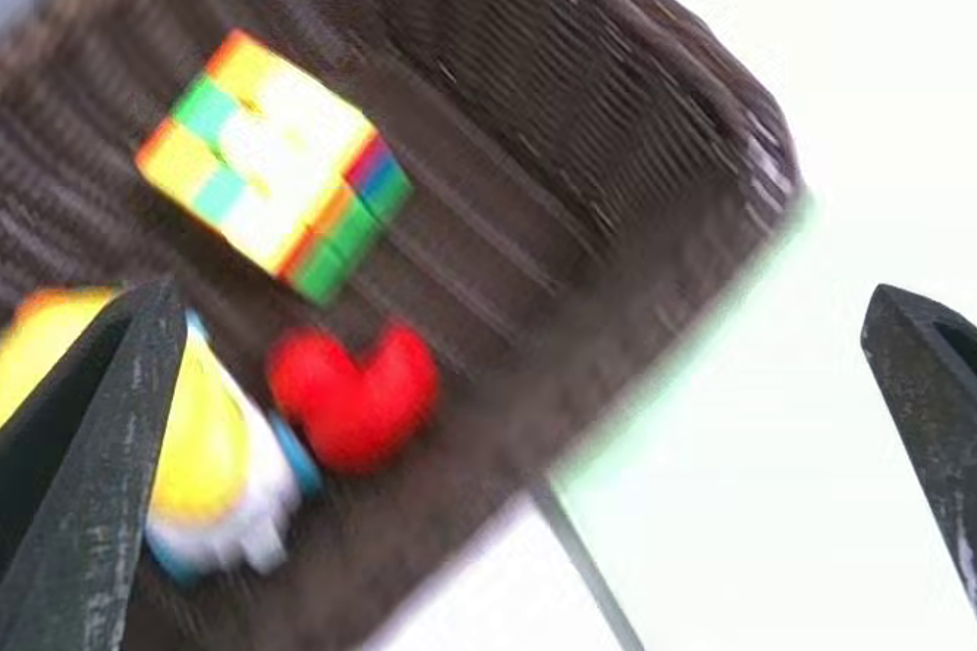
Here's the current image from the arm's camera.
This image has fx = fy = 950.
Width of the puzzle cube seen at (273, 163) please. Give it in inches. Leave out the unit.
3.2
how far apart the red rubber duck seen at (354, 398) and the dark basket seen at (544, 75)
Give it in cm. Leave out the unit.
12.3
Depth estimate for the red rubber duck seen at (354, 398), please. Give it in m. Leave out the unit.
0.301
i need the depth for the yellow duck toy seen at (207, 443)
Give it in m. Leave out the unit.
0.276
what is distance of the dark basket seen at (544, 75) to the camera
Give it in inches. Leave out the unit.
12.3
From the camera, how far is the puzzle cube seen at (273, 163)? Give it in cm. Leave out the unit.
30.6
